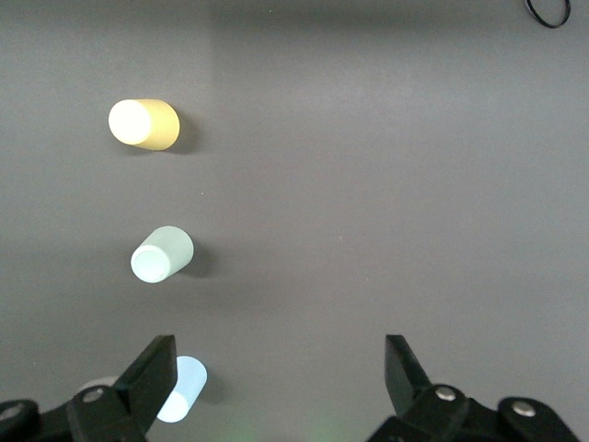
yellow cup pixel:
<145, 124>
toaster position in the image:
not visible
